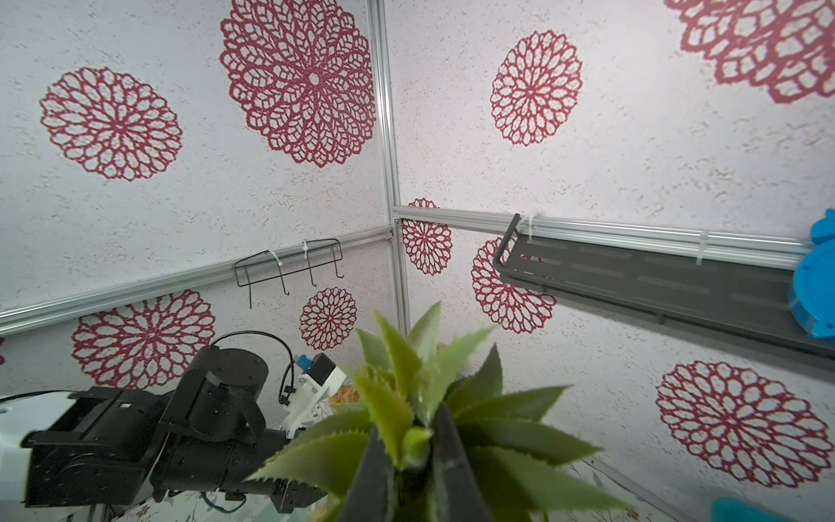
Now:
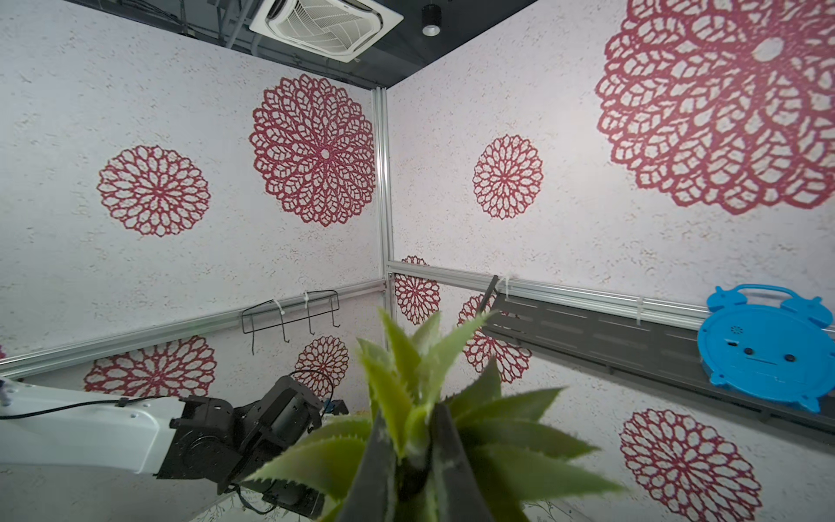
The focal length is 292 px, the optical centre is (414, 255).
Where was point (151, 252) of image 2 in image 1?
[122, 199]
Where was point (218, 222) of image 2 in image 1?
[196, 163]
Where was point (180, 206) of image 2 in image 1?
[148, 145]
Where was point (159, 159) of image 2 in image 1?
[112, 86]
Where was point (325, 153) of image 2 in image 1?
[314, 78]
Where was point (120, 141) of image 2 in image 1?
[58, 62]
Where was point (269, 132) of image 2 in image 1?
[243, 51]
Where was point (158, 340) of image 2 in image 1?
[146, 295]
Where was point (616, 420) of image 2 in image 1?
[653, 373]
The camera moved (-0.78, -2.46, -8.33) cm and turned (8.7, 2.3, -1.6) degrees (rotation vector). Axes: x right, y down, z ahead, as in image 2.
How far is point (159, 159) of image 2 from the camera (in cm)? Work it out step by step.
In image 1: (112, 86)
Lens distortion: small, but non-square pixels can throw off triangulation
Estimated depth ≈ 59.2 cm
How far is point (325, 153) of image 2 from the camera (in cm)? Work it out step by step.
In image 1: (314, 78)
Lens distortion: small, but non-square pixels can throw off triangulation
Estimated depth ≈ 82.7 cm
